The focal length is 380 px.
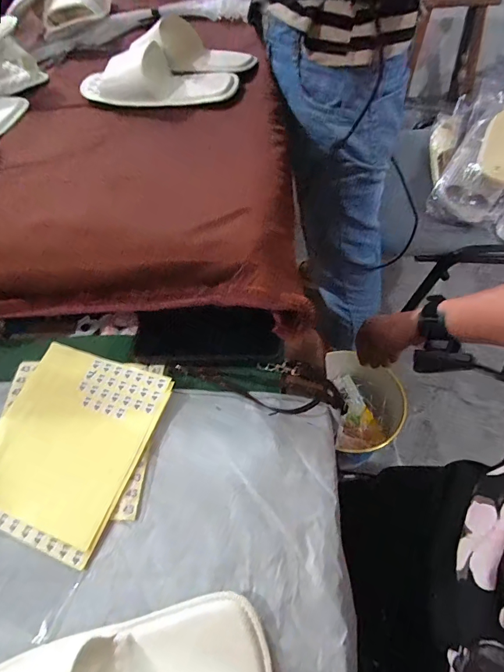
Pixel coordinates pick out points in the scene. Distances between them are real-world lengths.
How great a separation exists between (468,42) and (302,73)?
6.410 ft

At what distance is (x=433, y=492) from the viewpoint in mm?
453

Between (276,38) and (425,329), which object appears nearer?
(425,329)

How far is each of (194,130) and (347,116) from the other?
0.714ft

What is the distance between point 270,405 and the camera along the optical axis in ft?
1.303

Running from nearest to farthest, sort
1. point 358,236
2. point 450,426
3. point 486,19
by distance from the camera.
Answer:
point 358,236 < point 450,426 < point 486,19

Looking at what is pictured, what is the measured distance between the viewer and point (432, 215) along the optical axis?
83.0cm

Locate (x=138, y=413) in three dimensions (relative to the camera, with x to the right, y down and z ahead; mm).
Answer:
(-116, 80, 393)

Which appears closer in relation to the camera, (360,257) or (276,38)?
(276,38)

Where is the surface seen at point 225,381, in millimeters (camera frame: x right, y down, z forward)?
(-29, 49, 416)

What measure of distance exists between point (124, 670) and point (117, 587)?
2.13 inches

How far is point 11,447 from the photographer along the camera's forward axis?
1.259ft

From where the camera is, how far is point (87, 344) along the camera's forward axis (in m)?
0.444

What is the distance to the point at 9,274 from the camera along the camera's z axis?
0.419 m

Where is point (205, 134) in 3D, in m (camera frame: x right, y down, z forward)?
(-0.064, -0.274, 0.520)

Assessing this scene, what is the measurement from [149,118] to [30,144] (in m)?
0.166

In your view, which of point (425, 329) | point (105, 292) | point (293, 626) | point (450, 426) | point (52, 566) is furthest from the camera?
point (450, 426)

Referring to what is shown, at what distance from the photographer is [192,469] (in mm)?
367

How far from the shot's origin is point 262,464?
0.366 metres

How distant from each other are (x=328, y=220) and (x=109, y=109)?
16.03 inches

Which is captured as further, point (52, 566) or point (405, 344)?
point (405, 344)

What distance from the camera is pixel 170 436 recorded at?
0.385 m

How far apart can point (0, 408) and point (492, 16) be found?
2541 mm
